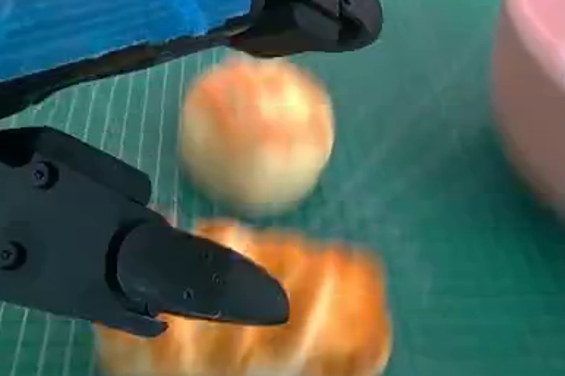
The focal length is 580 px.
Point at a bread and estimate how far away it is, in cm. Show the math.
Pixel: (258, 120)
Edge pixels: (180, 136), (332, 136)
Size in pixels = 332 - 180 = 152 px
Physical size: about 6.8 cm
Depth = focal length * physical size / size in pixels = 580 * 6.8 / 152 = 25.9 cm
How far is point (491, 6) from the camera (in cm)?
42.3
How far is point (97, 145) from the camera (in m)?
0.289
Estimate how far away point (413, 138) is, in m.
0.321
